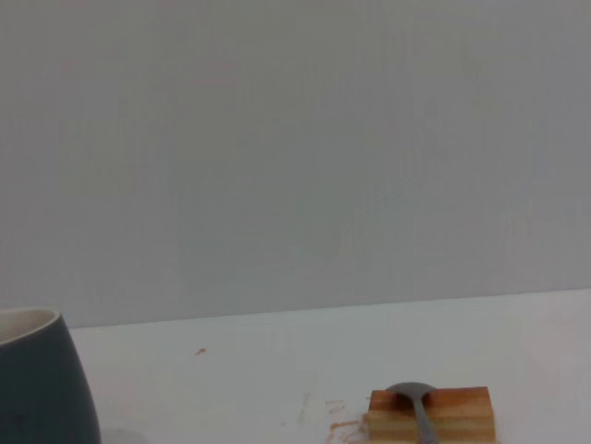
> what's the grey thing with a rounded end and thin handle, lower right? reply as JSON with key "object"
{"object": "spoon"}
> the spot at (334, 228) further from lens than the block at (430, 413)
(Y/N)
Y.
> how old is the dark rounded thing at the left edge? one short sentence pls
Can't tell its age from a photo.
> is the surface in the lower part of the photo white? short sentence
Yes, the surface is white.
